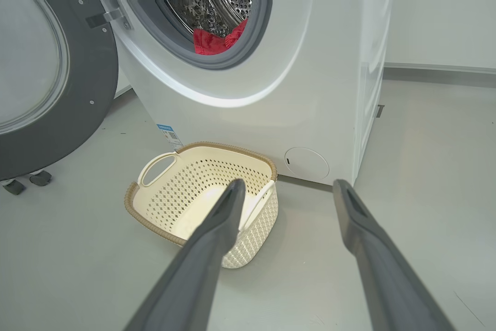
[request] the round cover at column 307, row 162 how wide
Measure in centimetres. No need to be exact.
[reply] 10 centimetres.
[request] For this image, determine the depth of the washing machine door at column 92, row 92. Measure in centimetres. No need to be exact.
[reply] 43 centimetres.
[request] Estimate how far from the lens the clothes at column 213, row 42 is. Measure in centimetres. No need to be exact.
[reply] 47 centimetres.
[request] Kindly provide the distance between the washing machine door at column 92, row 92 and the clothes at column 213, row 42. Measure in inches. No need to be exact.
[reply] 10 inches.
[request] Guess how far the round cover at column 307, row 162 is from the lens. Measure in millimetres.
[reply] 492 millimetres.
